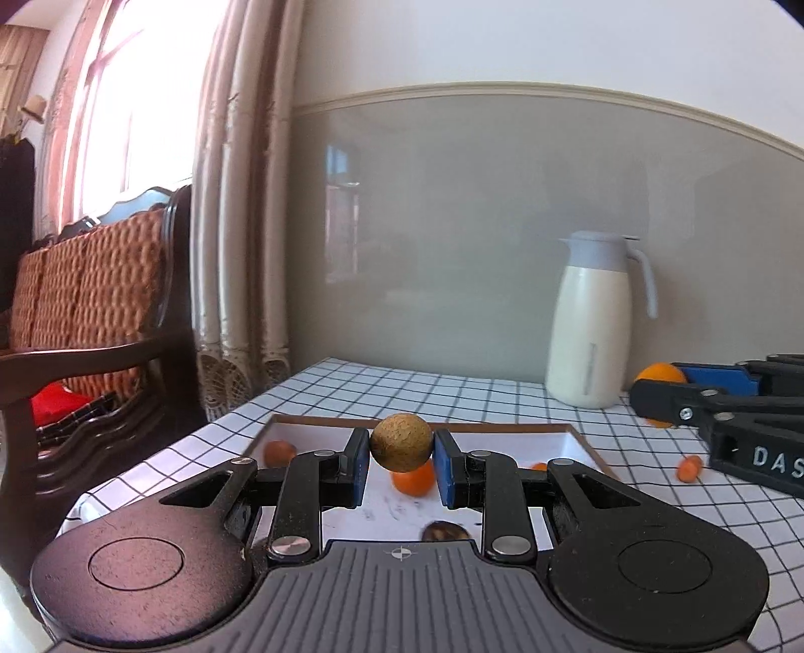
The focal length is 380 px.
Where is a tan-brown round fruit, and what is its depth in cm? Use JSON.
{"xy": [400, 443], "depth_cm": 13.7}
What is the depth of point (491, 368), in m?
0.680
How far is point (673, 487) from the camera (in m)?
0.311
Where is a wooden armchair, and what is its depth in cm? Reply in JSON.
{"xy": [101, 307], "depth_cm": 75.3}
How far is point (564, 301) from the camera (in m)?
0.539
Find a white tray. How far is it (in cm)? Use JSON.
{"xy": [392, 515], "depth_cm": 29.9}
